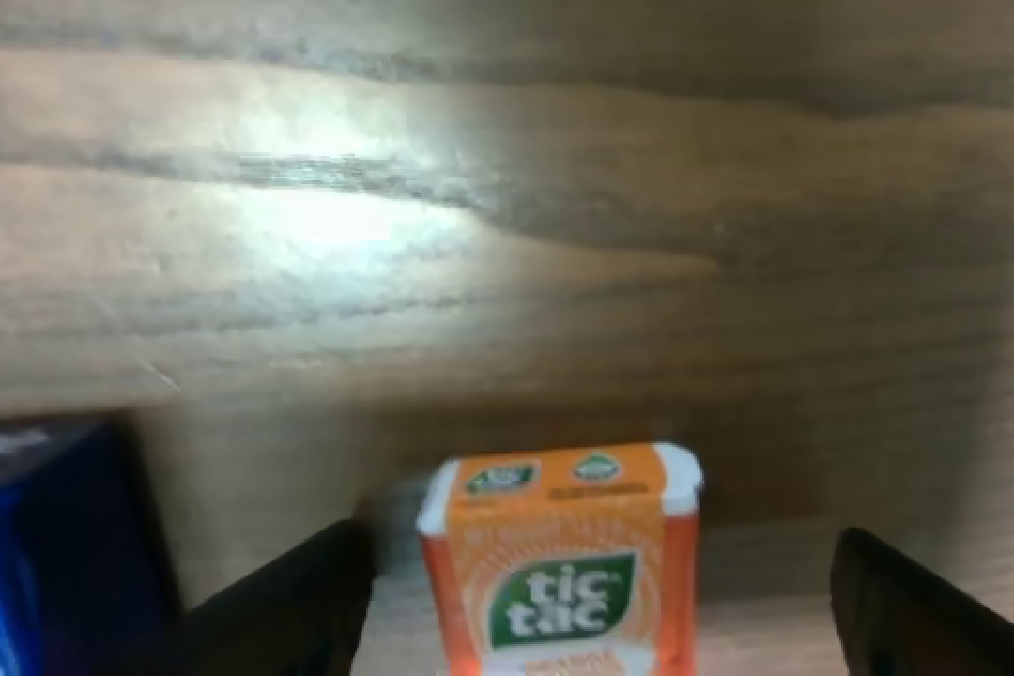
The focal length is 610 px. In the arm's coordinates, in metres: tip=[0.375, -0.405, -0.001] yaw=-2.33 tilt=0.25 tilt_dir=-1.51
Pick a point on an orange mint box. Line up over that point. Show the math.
Orange mint box: at (560, 562)
Going straight down, the gripper lands at: (589, 564)
Gap right in the image ≈ -0.005 m
Gap up in the image ≈ 0.013 m
Image right, in the arm's axes = (cos(yaw), sin(yaw)) = (cos(-2.33), sin(-2.33)) = (-0.688, -0.725)
Image up, in the arm's axes = (-sin(yaw), cos(yaw)) = (0.725, -0.688)
Move = gap right × image right + gap up × image up = -0.005 × (-0.688, -0.725) + 0.013 × (0.725, -0.688) = (0.013, -0.005) m
Goal = tip + move = (0.375, -0.405) + (0.013, -0.005) = (0.388, -0.410) m
Length of the move = √(0.013² + (-0.005)²) = 0.014 m
Lined up already (within 0.02 m)? 0.014 < 0.02, so yes
